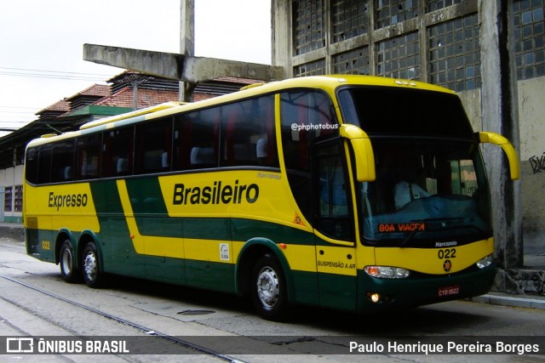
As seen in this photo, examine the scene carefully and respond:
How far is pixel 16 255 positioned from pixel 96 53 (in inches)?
388

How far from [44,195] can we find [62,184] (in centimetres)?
120

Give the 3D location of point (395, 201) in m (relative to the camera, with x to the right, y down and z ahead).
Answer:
(1.45, 0.23, 7.77)

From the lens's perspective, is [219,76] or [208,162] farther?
[219,76]

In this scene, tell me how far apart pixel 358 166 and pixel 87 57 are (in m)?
12.2

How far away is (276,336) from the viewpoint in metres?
8.21

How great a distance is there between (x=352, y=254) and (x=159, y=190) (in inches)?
189

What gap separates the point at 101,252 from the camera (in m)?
13.6

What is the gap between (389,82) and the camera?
852 cm

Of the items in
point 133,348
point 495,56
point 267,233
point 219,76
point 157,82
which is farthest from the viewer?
point 157,82

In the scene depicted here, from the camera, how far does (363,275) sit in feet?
24.9

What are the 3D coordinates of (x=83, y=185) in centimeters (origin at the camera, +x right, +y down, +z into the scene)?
(-404, 9, 1414)

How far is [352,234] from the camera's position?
7723mm

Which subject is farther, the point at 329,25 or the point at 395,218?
the point at 329,25

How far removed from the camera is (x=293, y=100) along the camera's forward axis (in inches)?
348

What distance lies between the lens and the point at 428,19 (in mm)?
16141

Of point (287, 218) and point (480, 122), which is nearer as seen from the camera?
point (287, 218)

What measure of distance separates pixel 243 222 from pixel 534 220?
771 centimetres

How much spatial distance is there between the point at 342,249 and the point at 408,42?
10262mm

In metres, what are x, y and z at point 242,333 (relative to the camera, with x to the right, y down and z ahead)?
(-0.39, 1.95, 8.43)

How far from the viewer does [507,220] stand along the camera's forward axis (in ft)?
38.3

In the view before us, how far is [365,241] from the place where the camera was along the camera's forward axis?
24.9 ft

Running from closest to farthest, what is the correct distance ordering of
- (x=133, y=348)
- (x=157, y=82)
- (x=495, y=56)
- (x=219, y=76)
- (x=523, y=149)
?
(x=133, y=348) → (x=495, y=56) → (x=523, y=149) → (x=219, y=76) → (x=157, y=82)
